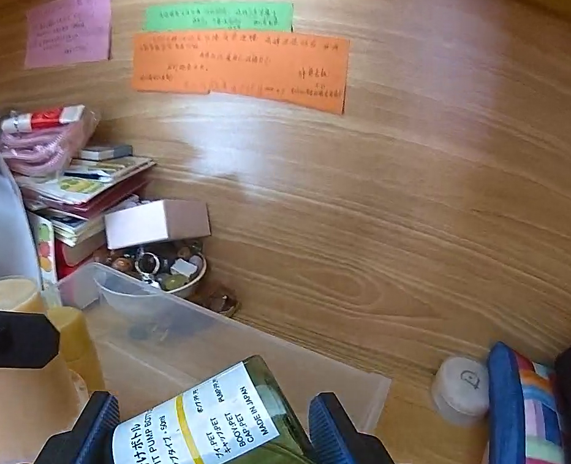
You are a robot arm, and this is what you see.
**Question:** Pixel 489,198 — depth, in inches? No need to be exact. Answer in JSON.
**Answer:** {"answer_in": 11}

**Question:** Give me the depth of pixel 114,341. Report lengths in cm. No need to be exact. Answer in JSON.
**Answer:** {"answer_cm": 31}

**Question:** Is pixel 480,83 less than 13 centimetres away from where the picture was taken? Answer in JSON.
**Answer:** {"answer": false}

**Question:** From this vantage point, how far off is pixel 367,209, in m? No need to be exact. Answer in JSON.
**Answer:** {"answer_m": 0.32}

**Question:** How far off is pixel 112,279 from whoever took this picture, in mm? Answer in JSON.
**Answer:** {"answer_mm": 289}

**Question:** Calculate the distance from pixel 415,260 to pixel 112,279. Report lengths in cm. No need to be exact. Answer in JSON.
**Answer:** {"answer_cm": 26}

